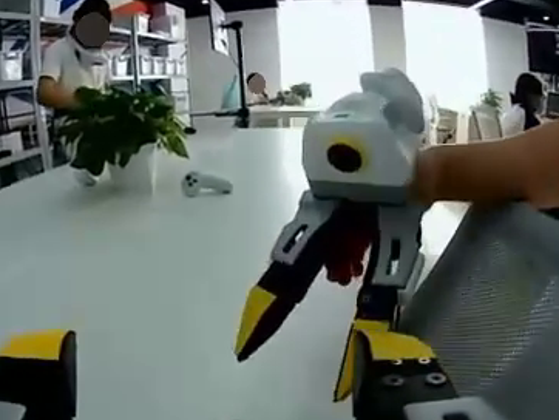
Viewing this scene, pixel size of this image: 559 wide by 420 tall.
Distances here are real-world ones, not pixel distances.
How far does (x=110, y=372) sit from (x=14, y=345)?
0.246 metres

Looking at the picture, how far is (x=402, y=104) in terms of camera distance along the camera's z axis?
0.185m

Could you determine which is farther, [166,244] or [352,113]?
[166,244]

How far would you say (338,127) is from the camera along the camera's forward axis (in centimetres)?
18.5

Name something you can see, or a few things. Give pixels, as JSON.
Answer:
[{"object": "mesh chair", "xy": [527, 337]}]

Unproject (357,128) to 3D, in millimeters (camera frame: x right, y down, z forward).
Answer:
(46, -46, 181)

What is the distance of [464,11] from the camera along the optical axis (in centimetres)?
455.6

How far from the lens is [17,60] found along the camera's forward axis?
5.381 feet

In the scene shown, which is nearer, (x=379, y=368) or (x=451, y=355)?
(x=379, y=368)

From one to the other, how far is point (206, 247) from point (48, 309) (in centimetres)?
27.8

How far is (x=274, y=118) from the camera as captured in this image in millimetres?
3336

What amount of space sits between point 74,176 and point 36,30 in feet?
5.988

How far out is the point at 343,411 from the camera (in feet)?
0.815

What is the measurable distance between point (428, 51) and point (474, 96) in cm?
117.6

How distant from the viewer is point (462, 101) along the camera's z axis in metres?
5.033

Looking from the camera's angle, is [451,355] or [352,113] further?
[451,355]

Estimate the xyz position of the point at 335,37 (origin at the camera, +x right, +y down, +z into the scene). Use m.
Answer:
(1.080, -2.948, 5.087)

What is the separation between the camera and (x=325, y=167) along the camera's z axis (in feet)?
0.679
